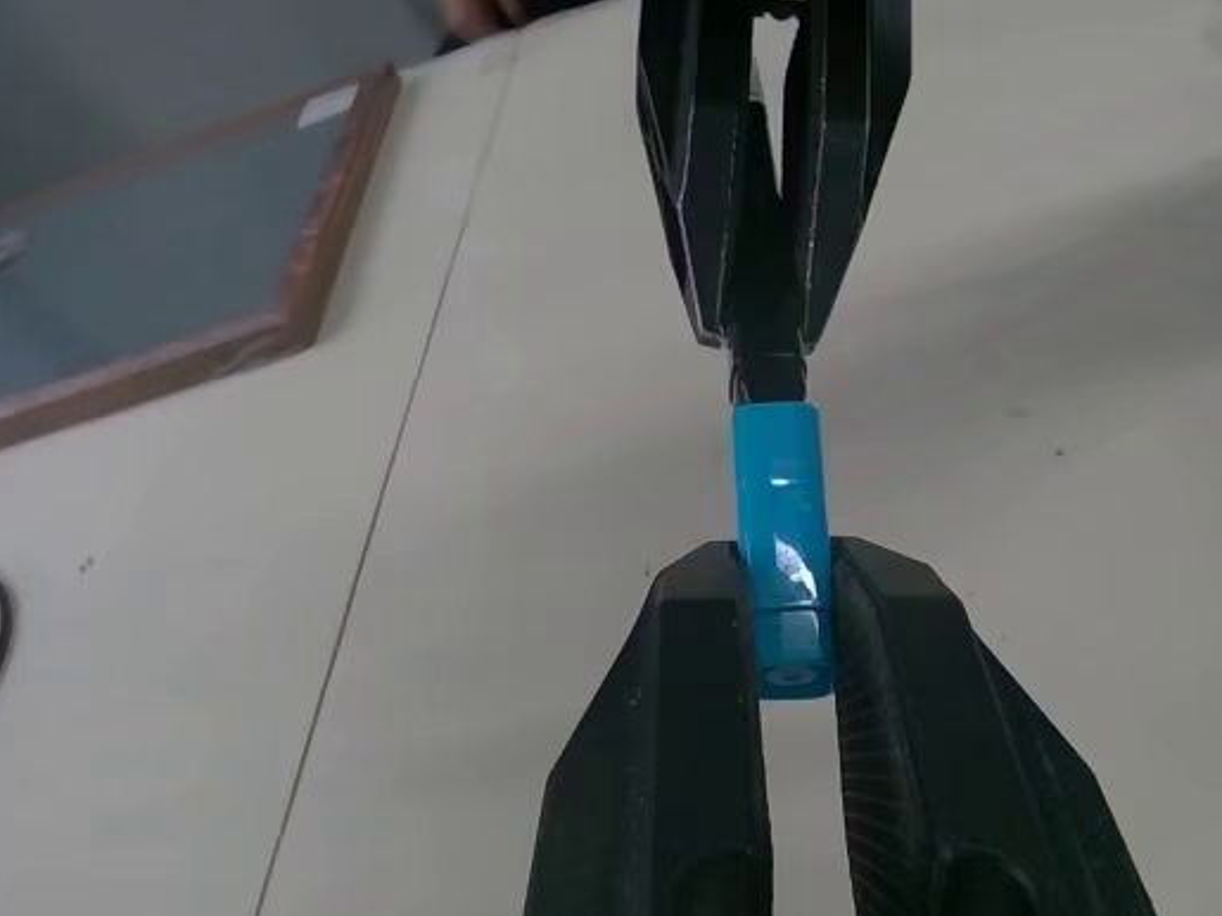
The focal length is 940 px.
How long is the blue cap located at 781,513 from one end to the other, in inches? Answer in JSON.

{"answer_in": 1.3}

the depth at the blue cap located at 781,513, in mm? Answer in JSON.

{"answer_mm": 99}

